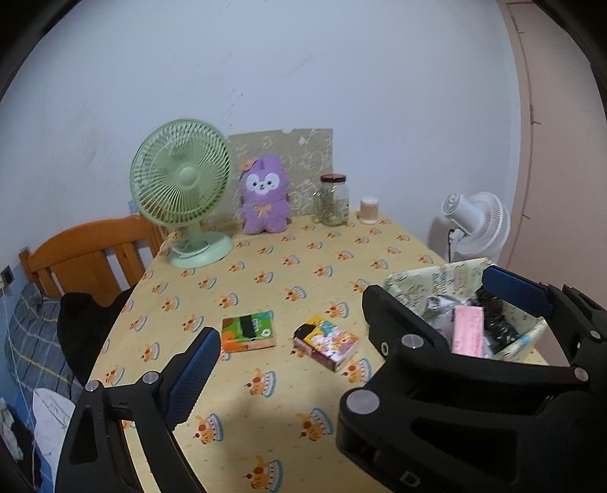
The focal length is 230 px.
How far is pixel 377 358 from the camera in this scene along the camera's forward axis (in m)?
0.280

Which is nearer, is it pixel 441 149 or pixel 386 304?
pixel 386 304

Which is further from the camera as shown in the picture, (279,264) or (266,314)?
(279,264)

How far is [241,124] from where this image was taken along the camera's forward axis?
0.573m

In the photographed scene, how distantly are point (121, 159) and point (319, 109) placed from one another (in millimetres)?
646

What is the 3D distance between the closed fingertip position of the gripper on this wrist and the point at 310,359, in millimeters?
177

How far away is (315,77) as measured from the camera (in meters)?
0.536

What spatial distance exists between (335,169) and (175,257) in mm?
539

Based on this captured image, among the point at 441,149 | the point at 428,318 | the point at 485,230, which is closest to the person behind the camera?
the point at 428,318

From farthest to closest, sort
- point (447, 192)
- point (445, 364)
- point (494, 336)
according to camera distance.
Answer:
point (447, 192) → point (494, 336) → point (445, 364)

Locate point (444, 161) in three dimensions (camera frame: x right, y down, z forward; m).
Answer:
(0.548, -0.414, 0.746)

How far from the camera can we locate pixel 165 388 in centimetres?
6.4

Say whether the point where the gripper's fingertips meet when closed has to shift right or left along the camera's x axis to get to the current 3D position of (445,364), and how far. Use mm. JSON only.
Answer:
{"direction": "right", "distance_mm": 38}

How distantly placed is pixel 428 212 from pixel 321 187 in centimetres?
51.0

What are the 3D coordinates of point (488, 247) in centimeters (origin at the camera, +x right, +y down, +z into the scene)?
(62.3, -6.3, 62.4)

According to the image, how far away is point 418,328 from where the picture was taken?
72mm

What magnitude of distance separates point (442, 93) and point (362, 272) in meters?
0.803

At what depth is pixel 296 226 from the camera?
0.668 meters

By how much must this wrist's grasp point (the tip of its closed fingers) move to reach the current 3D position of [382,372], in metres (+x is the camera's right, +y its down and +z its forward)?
(0.022, -0.004, -0.071)

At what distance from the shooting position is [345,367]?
0.272 m

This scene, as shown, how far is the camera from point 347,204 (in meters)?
0.646

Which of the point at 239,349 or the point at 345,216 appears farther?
the point at 345,216

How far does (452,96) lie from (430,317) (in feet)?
2.968

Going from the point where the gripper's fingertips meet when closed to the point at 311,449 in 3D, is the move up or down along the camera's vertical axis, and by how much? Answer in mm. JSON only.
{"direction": "down", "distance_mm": 150}

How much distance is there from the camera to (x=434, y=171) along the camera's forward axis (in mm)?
761

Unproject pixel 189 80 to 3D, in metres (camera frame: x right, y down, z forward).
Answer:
(-0.342, -0.543, 0.459)

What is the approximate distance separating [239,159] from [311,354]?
1.922 feet
